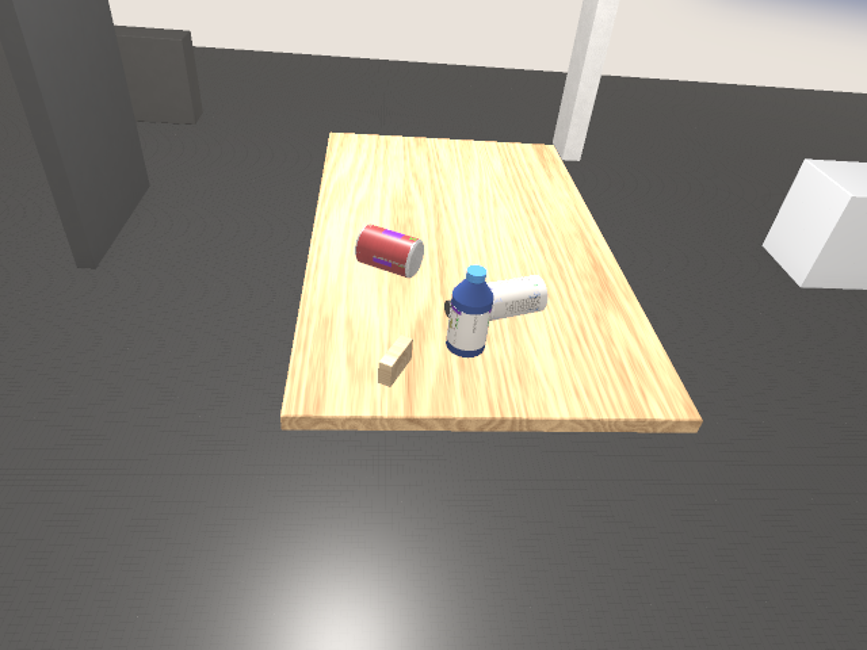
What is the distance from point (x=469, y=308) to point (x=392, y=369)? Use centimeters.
15 centimetres.
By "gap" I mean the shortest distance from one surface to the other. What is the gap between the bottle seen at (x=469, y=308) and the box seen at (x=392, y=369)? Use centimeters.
7 centimetres.
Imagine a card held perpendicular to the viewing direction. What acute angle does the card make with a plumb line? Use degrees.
39°.
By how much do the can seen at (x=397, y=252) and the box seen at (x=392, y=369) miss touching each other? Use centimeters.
19 centimetres.
